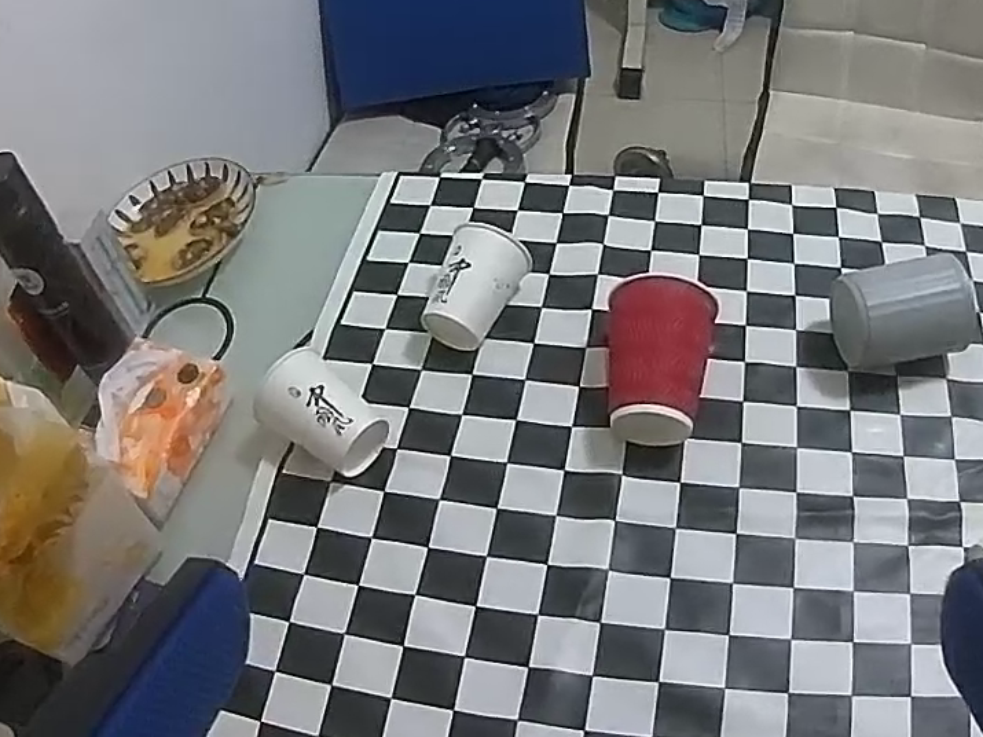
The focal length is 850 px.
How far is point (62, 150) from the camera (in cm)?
72.1
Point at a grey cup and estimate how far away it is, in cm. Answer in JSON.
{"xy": [901, 310], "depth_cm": 63.6}
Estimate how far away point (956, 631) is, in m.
0.113
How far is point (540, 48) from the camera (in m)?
1.410
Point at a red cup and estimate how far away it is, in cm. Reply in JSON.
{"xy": [656, 316], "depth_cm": 63.9}
